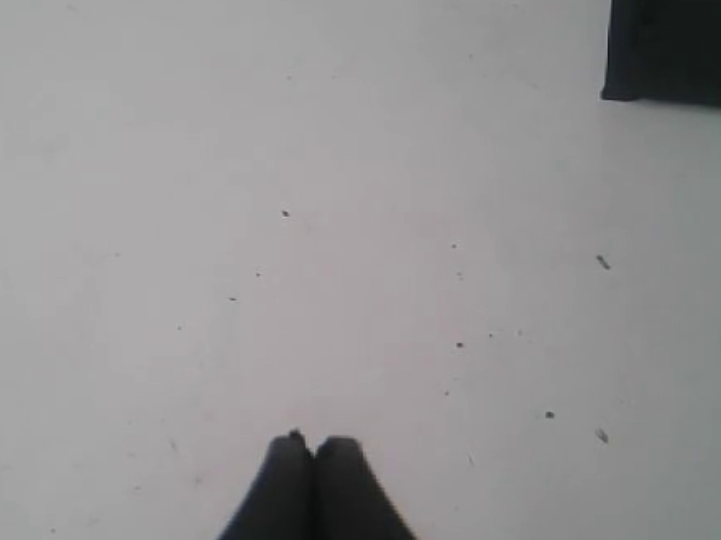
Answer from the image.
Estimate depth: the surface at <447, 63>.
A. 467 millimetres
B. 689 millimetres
A
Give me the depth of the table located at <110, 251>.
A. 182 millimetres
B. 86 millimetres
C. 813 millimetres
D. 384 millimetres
D
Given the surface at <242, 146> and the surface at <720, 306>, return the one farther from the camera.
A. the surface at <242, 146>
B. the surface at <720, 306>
A
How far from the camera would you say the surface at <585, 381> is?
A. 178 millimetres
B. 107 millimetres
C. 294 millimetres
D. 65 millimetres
C
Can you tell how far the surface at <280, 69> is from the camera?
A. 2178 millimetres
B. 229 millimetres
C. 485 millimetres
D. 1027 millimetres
C
